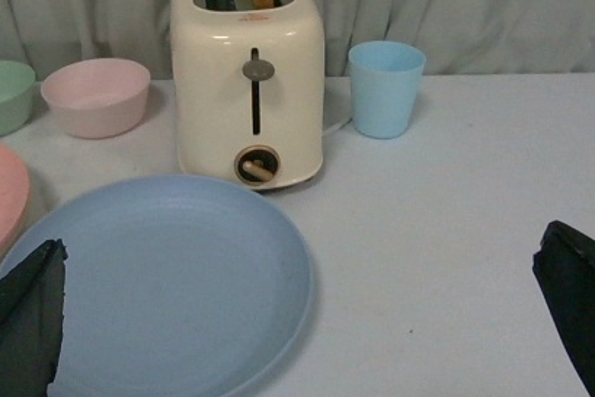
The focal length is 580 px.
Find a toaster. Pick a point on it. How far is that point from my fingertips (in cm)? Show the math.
Where the fingertips would meet: at (276, 243), depth ~ 10.0 cm
Toaster: at (248, 63), depth ~ 44.4 cm
Forward = object depth - fingertip depth = 44.4 - 10.0 = 34.4 cm
Right of the fingertips ~ 0.5 cm
Down from the fingertips ~ -6.1 cm
Straight-line distance = sqrt(forward**2 + right**2 + down**2) = sqrt(34.4**2 + 0.5**2 + (-6.1)**2) = 34.9 cm
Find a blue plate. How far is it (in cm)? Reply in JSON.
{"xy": [189, 277], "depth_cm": 43.5}
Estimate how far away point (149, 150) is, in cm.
59.4
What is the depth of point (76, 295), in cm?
42.0
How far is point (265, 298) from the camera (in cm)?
41.3
